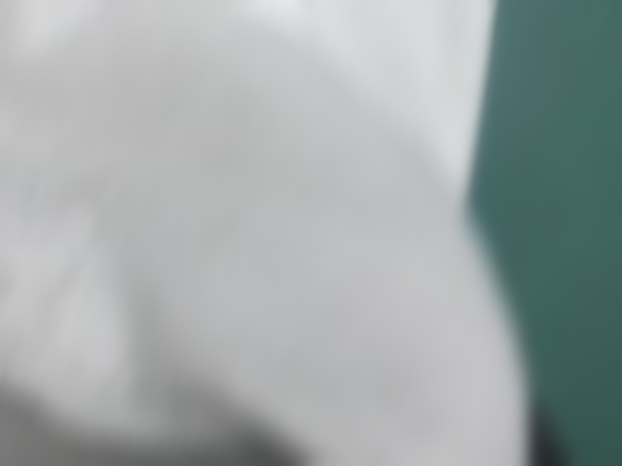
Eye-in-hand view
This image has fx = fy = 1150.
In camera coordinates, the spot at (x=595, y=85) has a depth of 25.7 cm.
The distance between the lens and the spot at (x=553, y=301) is 26.4 cm.
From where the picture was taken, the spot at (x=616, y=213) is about 26.1 cm away.
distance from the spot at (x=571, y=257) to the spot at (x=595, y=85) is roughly 4.0 cm
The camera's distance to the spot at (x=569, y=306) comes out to 26.4 cm.
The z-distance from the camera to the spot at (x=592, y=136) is 25.9 cm.
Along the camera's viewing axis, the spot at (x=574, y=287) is 26.4 cm out.
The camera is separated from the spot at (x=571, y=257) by 26.3 cm.
